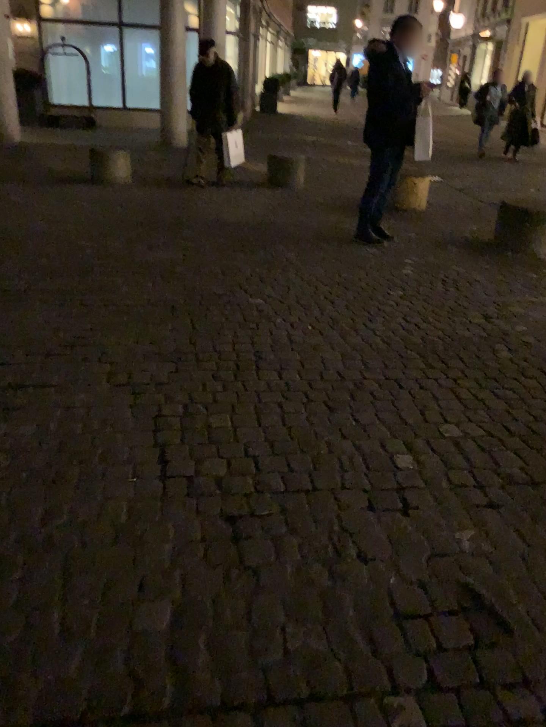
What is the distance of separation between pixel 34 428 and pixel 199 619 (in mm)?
1132

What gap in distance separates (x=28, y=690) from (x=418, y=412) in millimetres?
1791

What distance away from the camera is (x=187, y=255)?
4.65 m

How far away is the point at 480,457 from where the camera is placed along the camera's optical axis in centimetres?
229

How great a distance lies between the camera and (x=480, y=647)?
1.49 metres

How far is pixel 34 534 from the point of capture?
1762 mm

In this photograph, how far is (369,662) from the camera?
143 centimetres

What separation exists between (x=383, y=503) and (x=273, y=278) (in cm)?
249

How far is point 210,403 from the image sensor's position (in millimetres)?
2543

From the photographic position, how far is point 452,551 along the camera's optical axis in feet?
5.91

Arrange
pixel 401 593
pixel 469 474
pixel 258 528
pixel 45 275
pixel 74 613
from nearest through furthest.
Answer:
1. pixel 74 613
2. pixel 401 593
3. pixel 258 528
4. pixel 469 474
5. pixel 45 275

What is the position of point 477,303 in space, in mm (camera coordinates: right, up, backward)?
(1359, 342, -3980)

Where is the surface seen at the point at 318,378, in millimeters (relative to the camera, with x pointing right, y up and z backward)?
(218, -104, -2826)

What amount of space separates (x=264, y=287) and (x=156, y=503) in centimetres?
234

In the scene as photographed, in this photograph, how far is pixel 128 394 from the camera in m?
2.57

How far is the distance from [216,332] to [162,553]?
169 centimetres

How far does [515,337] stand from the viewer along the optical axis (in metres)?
3.43

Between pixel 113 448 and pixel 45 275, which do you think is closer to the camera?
pixel 113 448

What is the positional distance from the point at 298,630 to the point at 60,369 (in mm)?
1752

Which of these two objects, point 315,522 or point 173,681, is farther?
point 315,522

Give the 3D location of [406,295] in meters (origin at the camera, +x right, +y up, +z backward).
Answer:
(0.91, 0.41, -4.07)

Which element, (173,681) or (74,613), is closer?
(173,681)

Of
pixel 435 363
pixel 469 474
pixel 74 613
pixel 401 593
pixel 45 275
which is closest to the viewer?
pixel 74 613
